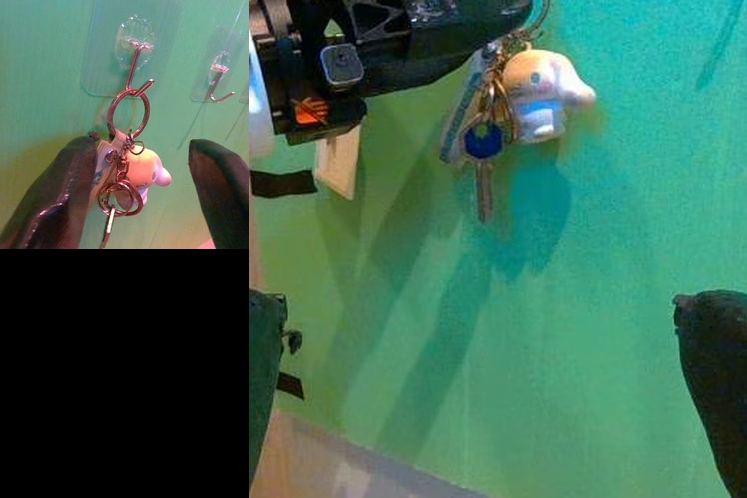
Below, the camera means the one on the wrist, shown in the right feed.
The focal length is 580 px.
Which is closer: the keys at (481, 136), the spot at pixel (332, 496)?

The keys at (481, 136) is closest.

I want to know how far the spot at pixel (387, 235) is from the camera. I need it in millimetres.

That's 333 mm.

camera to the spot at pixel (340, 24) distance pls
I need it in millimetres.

I'd estimate 192 mm.

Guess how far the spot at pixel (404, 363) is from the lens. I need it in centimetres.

35.3 cm, roughly.

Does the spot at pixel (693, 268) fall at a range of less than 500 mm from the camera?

yes

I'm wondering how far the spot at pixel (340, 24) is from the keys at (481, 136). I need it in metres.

0.086 m

